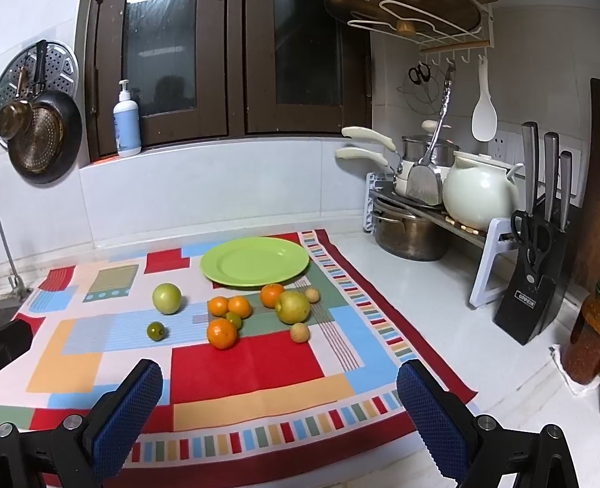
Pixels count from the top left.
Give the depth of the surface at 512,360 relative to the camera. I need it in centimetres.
31.9cm.

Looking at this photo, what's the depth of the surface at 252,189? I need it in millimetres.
671mm.

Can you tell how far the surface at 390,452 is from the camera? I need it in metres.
0.216m.

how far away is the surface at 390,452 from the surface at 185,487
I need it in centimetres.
20.1cm.

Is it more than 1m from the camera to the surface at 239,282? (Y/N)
N.

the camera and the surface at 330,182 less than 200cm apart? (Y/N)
Y.

